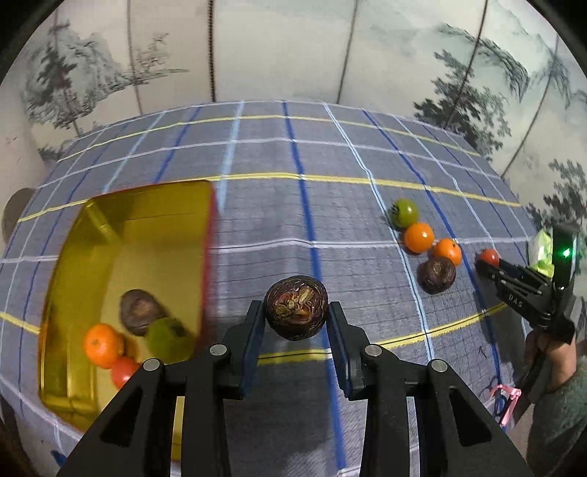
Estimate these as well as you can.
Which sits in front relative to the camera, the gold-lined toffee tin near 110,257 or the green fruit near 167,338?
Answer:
The green fruit, by the look of it.
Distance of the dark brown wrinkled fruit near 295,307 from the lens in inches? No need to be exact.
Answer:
Roughly 4 inches.
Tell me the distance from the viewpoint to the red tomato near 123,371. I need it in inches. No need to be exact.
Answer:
Its depth is about 5 inches.
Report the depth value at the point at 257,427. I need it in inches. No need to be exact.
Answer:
Estimated at 5 inches.
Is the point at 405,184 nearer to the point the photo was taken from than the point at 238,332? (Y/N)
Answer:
N
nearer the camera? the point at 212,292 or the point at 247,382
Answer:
The point at 247,382 is nearer.
